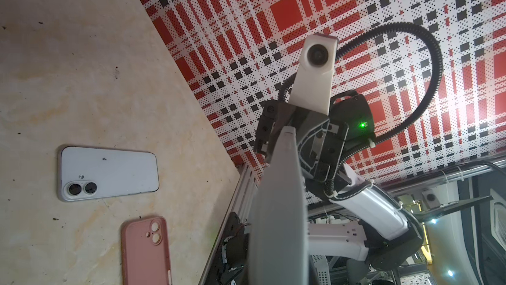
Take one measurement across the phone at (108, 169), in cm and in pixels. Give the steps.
Actual size ≈ 6.9 cm
Edges: (108, 149), (108, 196)
Size in the image = 196 - 149 = 47 px
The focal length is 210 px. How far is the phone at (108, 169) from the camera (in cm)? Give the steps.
Depth = focal length * actual size / size in the image = 210 * 6.9 / 47 = 30.8 cm
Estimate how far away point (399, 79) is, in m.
0.610
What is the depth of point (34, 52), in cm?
28.8
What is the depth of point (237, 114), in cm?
70.2
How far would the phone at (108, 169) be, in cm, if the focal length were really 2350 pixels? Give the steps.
Depth = focal length * actual size / size in the image = 2350 * 6.9 / 47 = 345.0 cm
